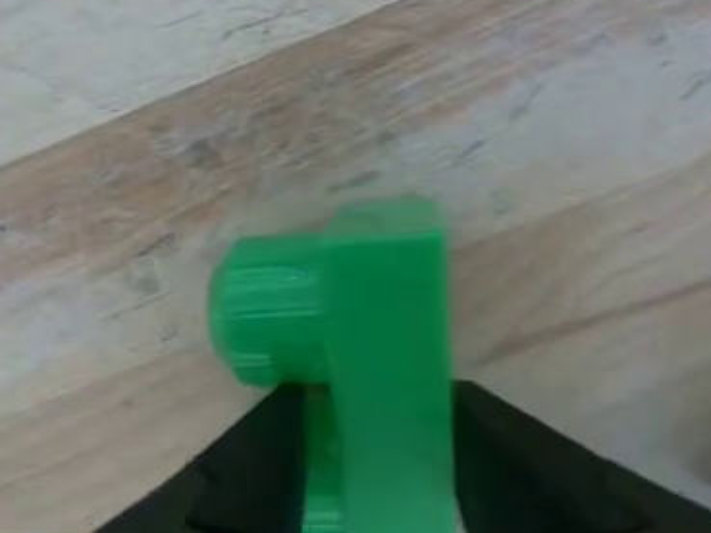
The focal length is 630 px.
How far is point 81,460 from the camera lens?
124mm

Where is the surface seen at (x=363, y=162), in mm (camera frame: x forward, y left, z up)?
(112, -1, 18)

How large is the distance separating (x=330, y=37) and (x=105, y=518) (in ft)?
0.351

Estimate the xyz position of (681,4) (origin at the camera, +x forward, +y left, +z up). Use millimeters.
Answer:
(109, -54, 44)

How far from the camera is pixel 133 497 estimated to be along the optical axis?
0.127 meters

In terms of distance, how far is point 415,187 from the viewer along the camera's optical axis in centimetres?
11.4

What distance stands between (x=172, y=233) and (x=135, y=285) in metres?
0.013

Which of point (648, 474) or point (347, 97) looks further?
point (648, 474)

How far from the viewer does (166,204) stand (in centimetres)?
11.1

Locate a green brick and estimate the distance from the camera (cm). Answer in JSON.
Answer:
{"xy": [365, 374], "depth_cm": 9.4}

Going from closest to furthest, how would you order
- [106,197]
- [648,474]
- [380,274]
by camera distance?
[380,274] → [106,197] → [648,474]

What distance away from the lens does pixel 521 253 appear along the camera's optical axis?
119mm

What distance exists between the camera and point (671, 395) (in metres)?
0.129

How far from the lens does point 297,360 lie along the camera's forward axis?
0.325 feet

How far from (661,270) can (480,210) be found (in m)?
0.037

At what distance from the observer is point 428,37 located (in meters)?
0.108

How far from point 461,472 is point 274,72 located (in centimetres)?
7.2

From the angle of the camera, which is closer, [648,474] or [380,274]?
[380,274]
